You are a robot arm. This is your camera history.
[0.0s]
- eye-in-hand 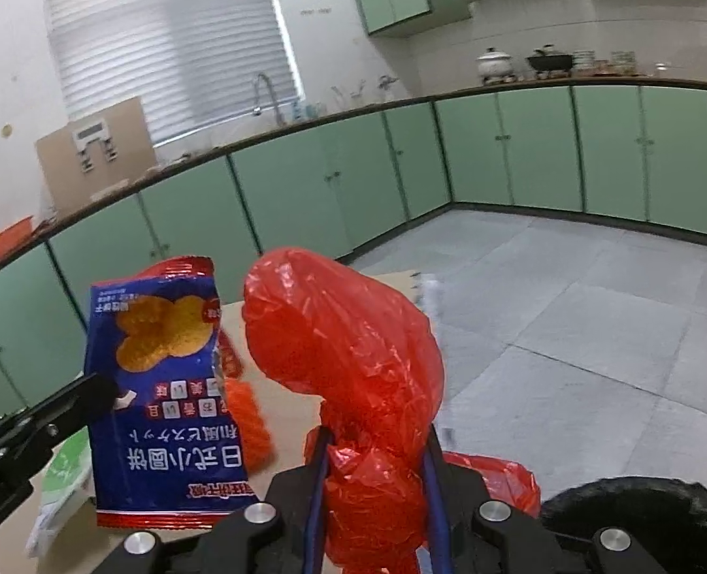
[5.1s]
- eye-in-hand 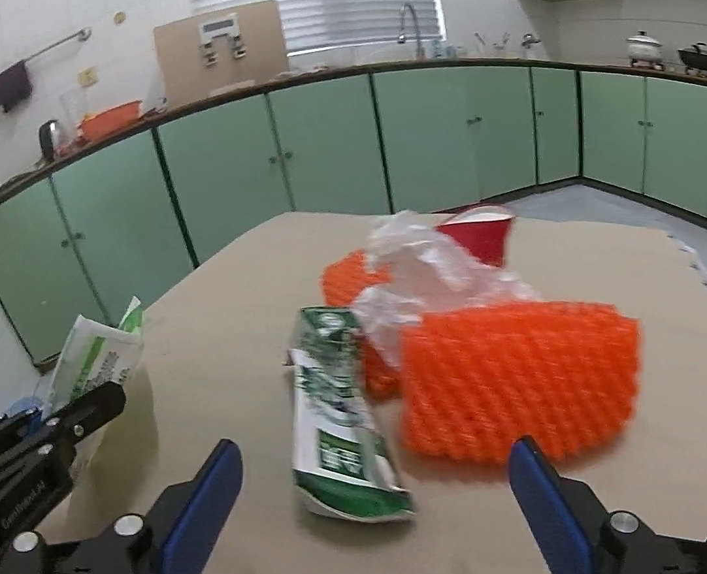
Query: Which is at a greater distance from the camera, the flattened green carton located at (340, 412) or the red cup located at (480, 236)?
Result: the red cup
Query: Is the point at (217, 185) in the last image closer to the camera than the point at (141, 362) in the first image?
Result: no
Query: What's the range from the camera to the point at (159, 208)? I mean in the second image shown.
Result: 1.41m
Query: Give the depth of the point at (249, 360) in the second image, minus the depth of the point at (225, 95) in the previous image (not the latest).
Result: -1.85m
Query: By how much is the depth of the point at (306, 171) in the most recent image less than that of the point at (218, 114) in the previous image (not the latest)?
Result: 0.55m
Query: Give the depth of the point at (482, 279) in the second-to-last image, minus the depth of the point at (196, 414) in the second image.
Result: 1.36m
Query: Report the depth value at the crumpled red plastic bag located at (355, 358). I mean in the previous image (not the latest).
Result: 0.10m
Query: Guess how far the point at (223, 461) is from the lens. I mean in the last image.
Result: 0.09m
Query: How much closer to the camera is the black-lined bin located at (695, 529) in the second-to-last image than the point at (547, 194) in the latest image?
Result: 1.85m
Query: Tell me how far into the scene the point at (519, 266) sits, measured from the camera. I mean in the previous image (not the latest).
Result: 1.64m
